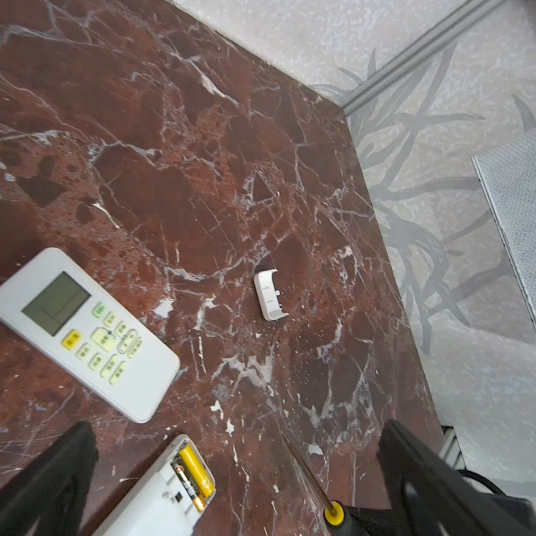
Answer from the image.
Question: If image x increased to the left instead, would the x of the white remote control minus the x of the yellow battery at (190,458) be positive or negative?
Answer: Positive.

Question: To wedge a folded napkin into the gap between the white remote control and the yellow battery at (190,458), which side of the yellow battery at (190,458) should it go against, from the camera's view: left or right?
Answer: Left.

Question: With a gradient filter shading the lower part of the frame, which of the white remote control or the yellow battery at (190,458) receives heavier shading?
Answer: The yellow battery.

